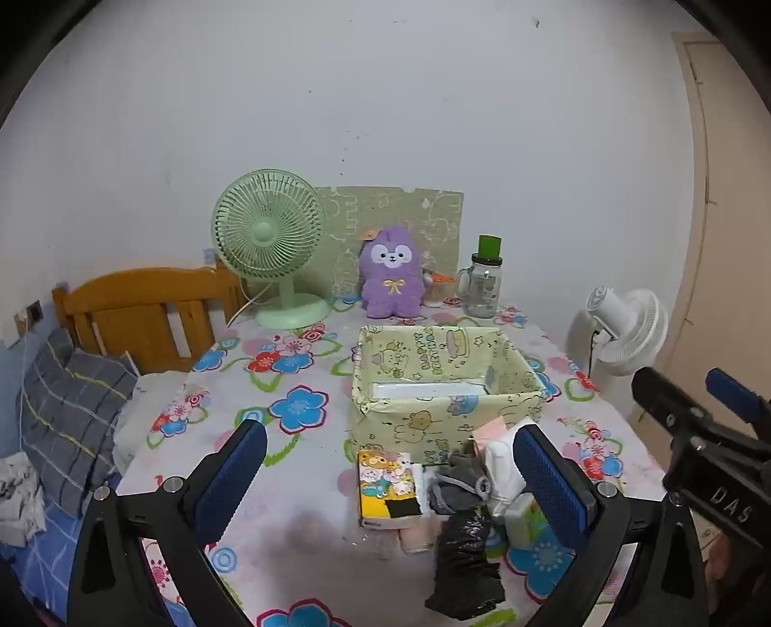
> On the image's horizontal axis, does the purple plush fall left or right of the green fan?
Right.
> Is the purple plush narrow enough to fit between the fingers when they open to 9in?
Yes.
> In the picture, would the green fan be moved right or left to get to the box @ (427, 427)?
Right.
